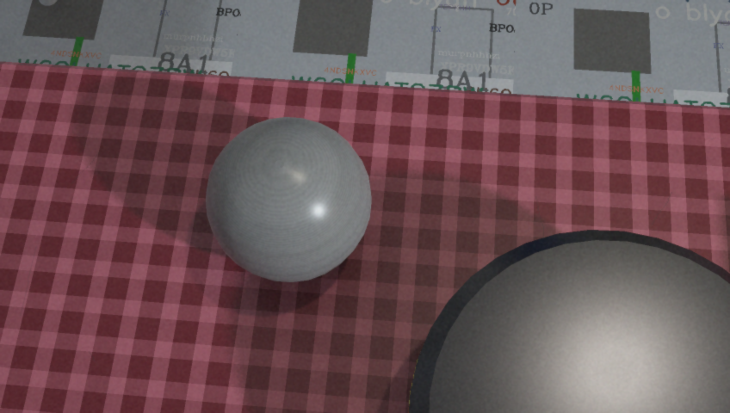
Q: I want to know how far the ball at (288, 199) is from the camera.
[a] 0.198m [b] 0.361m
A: [a]
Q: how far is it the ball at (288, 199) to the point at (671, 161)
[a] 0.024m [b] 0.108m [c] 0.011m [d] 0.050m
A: [b]
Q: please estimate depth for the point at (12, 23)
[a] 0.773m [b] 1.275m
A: [b]
